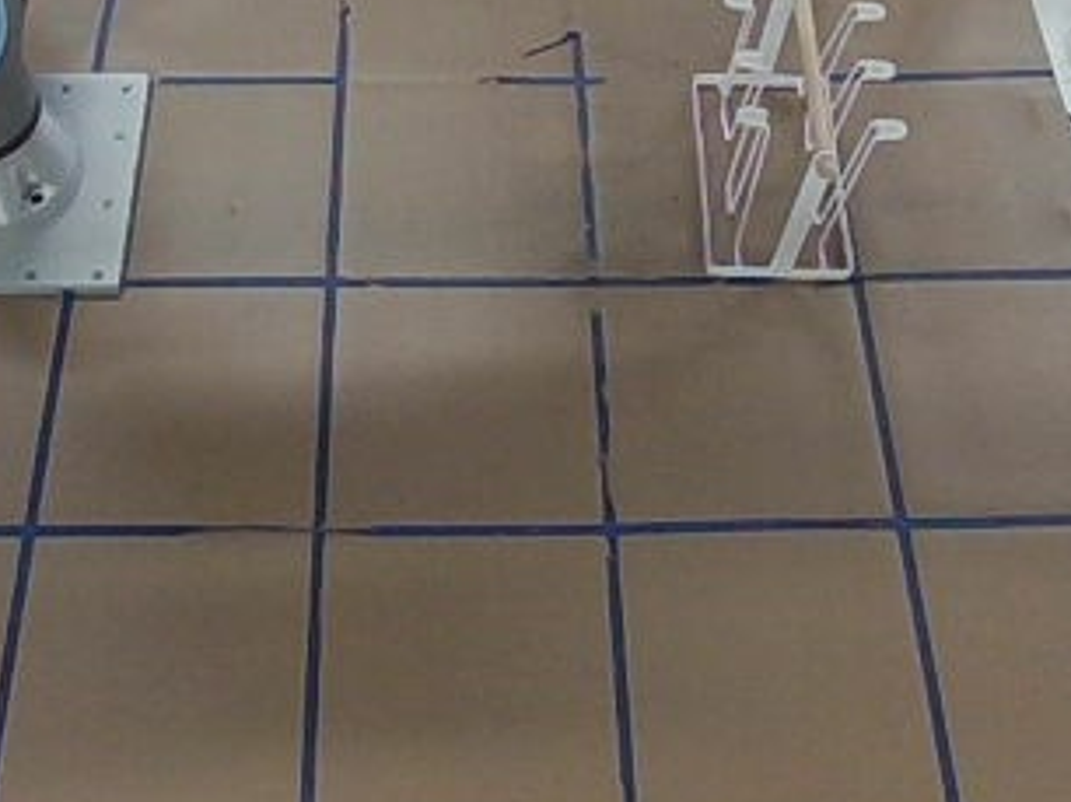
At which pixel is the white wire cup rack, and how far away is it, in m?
(785, 145), 1.234 m
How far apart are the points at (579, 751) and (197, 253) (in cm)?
56.0
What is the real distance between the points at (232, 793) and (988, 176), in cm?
87.9
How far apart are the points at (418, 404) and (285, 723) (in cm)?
29.0
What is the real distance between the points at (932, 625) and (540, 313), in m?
0.416
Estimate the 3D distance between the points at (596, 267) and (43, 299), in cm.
50.7
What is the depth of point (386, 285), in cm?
118.2
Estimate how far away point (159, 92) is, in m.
1.290
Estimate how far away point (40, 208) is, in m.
1.185
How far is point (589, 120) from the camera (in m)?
1.271
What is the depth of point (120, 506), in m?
1.077
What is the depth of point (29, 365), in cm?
114.3
